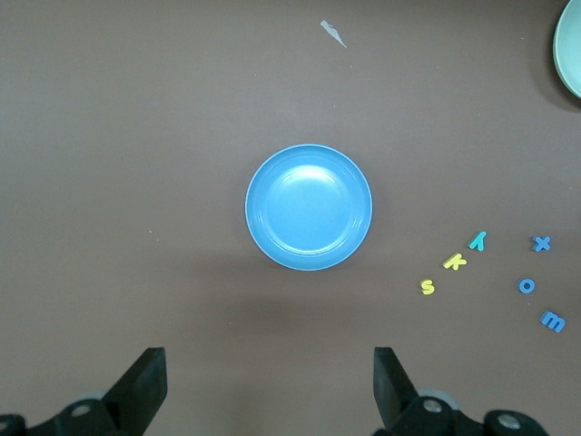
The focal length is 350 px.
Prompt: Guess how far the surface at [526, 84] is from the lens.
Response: 55.1 centimetres

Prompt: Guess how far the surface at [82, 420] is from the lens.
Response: 9.9 centimetres

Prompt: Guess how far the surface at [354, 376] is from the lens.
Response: 60.3 centimetres

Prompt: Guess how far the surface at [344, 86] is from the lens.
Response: 55.1 centimetres

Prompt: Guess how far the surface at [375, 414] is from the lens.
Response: 60.9 centimetres

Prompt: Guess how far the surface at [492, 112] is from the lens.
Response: 55.5 centimetres

